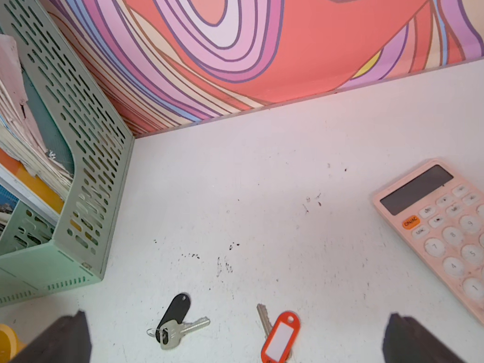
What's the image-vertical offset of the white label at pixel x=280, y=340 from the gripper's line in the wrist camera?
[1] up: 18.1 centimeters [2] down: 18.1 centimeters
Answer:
[2] down: 18.1 centimeters
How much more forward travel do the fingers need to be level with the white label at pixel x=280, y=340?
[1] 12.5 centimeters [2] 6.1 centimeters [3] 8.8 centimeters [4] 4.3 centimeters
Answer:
[1] 12.5 centimeters
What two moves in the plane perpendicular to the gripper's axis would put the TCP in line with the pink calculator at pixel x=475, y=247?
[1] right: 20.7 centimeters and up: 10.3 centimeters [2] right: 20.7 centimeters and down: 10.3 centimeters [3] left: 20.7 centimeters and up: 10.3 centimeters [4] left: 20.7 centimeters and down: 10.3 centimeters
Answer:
[2] right: 20.7 centimeters and down: 10.3 centimeters
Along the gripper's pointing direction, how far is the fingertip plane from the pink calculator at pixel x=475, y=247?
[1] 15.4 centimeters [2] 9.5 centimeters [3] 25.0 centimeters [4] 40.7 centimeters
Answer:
[1] 15.4 centimeters
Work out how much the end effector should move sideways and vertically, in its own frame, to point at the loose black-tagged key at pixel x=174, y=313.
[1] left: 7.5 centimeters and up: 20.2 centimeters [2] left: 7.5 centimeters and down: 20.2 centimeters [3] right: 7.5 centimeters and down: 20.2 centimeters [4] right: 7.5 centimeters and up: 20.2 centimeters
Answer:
[2] left: 7.5 centimeters and down: 20.2 centimeters
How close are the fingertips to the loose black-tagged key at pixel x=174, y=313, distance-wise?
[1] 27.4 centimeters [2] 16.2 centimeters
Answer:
[1] 27.4 centimeters
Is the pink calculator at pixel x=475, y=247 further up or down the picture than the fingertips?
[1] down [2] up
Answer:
[2] up
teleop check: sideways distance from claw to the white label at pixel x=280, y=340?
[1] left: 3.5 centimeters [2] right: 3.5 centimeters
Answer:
[2] right: 3.5 centimeters
